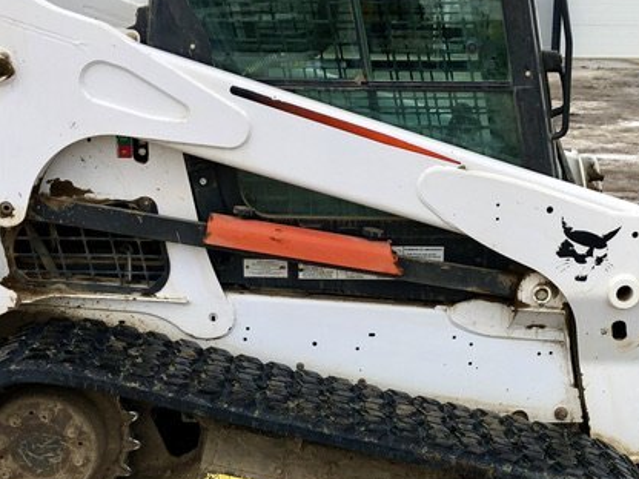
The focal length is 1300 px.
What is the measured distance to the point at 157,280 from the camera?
3569mm

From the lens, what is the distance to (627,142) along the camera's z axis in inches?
505

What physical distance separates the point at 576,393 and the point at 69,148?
1515 millimetres

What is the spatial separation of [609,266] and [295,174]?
2.81 feet

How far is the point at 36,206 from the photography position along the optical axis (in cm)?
348

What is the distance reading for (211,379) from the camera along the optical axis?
3285 millimetres

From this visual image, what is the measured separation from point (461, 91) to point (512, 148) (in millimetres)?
205

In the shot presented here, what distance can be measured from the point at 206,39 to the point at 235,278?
64 cm

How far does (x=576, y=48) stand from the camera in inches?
868

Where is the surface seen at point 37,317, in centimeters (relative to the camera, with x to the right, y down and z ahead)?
(-76, 21, 354)

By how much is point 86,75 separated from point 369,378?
3.58 ft

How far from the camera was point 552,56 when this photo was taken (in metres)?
3.83

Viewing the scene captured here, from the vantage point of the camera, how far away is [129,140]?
346 cm

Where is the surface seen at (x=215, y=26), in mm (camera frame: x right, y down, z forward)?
(-273, -560, 3512)

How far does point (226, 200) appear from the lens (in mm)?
3506

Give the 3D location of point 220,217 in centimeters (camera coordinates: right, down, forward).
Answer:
(-26, -6, 347)

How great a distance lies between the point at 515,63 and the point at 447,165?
0.37 metres

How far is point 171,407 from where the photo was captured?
10.4ft
